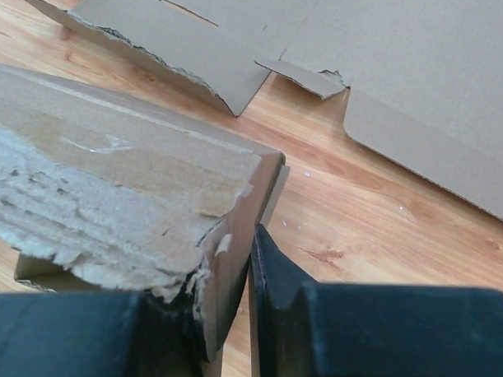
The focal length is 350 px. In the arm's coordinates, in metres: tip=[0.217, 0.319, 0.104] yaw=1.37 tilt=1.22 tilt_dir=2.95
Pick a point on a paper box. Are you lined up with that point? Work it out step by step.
Paper box: at (126, 193)
Going straight down, the gripper lands at: (223, 234)
Offset right in the image ≈ -0.017 m
Offset up in the image ≈ -0.007 m (measured parallel to the ground, though from here the point appears above the landing spot)
Image right, in the arm's axes = (cos(yaw), sin(yaw)) = (cos(1.37), sin(1.37)) = (0.199, 0.980)
Image up, in the arm's axes = (-sin(yaw), cos(yaw)) = (-0.980, 0.199)
Move = offset right × image right + offset up × image up = -0.017 × (0.199, 0.980) + (-0.007) × (-0.980, 0.199) = (0.003, -0.018) m
Goal = tip + move = (0.217, 0.319) + (0.003, -0.018) = (0.220, 0.301) m
Distance to move = √(0.003² + (-0.018)²) = 0.018 m
Lined up (within 0.02 m)? 0.018 < 0.02, so yes
